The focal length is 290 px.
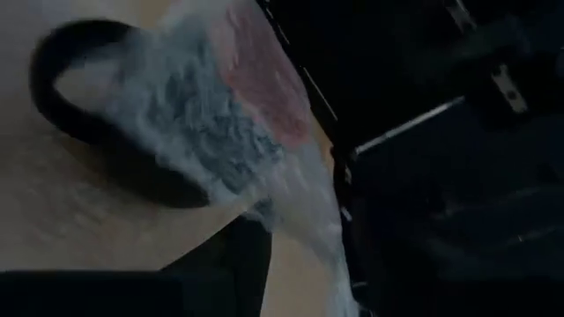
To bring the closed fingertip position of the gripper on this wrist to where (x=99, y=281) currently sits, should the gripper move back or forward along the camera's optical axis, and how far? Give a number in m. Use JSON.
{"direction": "back", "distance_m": 0.076}

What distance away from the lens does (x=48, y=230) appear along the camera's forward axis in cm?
13.9

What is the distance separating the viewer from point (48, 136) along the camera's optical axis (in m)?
0.157

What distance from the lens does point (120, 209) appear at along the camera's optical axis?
0.570ft

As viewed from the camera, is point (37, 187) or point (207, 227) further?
point (207, 227)

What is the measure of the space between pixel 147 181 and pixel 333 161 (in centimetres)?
45.3

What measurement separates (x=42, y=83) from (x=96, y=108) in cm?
2.9

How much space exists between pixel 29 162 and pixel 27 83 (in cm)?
5.0

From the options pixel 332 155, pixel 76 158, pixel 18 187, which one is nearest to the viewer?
pixel 18 187

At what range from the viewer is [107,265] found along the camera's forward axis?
6.10 inches

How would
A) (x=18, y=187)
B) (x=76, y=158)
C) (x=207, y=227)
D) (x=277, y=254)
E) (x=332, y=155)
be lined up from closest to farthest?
(x=18, y=187), (x=76, y=158), (x=207, y=227), (x=277, y=254), (x=332, y=155)

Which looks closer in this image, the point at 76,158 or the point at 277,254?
the point at 76,158

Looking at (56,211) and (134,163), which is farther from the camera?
(134,163)

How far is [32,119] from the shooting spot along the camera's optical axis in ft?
0.505

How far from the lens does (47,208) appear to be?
142 millimetres

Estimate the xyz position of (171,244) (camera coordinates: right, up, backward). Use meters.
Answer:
(-0.077, -0.057, -0.193)

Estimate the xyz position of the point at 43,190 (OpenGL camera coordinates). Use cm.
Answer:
(-12.3, -1.5, -14.4)

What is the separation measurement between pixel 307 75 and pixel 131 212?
583 millimetres

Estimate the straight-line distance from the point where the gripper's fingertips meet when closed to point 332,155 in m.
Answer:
0.514

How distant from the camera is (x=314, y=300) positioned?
1.019 ft

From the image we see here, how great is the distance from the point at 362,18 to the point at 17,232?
0.645 meters

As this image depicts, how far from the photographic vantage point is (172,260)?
0.620ft

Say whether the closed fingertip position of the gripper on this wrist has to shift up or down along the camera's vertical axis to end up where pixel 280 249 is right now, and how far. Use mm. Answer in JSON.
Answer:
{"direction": "down", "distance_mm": 74}

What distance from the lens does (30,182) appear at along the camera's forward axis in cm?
14.1

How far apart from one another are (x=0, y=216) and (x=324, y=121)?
590mm

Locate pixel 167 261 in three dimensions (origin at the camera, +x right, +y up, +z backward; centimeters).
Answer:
(-7.6, -6.6, -18.5)

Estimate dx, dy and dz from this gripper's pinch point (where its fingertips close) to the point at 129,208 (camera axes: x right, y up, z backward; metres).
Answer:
(-0.108, -0.011, -0.070)
